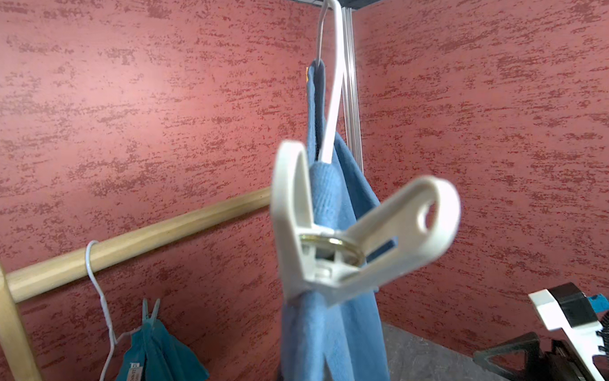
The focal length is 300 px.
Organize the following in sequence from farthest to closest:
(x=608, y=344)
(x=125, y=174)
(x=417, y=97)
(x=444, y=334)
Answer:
(x=444, y=334)
(x=417, y=97)
(x=125, y=174)
(x=608, y=344)

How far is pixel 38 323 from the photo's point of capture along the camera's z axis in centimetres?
43.8

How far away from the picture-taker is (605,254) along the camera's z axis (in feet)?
2.094

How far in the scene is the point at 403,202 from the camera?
81mm

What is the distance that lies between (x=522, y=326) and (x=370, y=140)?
61.4 centimetres

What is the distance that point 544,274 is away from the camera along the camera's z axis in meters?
0.721

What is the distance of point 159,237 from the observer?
0.375 meters

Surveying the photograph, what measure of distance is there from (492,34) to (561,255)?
0.491m

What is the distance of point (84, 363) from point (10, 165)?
0.308m

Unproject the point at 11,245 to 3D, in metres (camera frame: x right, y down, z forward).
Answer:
(-0.401, 0.070, 0.409)

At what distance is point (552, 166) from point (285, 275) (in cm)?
79.3

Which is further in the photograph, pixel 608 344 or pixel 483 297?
pixel 483 297

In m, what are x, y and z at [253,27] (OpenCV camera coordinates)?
(-0.115, -0.339, 0.664)

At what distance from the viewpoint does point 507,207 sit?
0.738 m

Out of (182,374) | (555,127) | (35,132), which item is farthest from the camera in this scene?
(555,127)

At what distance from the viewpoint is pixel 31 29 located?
0.404m

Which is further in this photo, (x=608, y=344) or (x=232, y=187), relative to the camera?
(x=232, y=187)

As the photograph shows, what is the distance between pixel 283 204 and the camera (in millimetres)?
84

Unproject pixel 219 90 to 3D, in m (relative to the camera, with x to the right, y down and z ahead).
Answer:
(-0.175, -0.193, 0.618)

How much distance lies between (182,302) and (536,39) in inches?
34.57

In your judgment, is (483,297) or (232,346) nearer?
(232,346)

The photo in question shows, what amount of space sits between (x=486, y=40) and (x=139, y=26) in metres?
0.713

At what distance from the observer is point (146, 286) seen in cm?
54.3
